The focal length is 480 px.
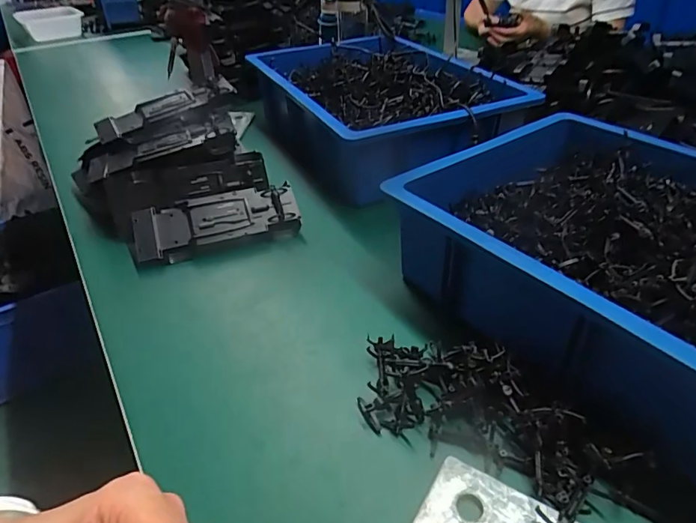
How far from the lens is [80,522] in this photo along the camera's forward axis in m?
0.183

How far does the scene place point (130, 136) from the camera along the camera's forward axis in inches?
25.62

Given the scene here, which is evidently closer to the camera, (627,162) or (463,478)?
(463,478)

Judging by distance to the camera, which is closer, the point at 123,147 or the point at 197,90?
the point at 123,147

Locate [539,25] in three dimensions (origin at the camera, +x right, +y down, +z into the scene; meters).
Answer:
(0.492, -0.607, 1.223)

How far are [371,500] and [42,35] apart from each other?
2.041 metres

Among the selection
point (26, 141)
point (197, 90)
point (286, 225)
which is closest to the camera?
point (286, 225)

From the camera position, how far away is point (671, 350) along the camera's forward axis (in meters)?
0.293

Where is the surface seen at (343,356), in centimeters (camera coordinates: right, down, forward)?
(-0.4, 8.9, 44.8)

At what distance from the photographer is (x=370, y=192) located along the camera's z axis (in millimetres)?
661

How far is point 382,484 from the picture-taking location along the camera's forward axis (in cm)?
34.2

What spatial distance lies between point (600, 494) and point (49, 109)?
48.38 inches

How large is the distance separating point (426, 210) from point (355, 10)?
0.793m

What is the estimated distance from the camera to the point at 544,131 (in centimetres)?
57.8

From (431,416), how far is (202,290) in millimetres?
287

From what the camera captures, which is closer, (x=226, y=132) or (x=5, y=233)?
(x=226, y=132)

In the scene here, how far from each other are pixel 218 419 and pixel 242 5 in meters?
0.933

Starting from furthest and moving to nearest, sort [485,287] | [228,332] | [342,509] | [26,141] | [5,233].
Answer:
[26,141]
[5,233]
[228,332]
[485,287]
[342,509]

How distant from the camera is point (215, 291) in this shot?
0.525m

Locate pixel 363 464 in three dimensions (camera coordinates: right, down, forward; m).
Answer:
(0.012, 0.152, 0.357)

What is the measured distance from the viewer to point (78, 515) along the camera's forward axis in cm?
18.6

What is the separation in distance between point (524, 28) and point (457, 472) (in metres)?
1.210

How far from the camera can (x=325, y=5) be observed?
1.117 m
